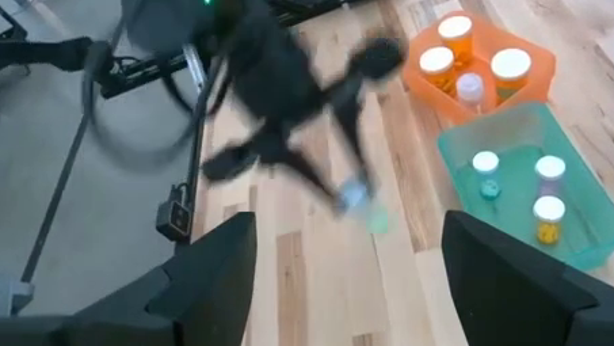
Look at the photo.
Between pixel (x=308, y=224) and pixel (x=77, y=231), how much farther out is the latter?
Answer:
Looks like 155.8 centimeters.
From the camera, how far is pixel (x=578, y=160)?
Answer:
Close to 45.1 centimeters.
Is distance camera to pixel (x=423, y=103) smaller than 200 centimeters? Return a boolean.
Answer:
True
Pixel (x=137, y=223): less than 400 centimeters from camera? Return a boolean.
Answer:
True
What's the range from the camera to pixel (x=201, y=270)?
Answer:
Approximately 7.4 centimeters.
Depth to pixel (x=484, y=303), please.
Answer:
Around 8.3 centimeters.
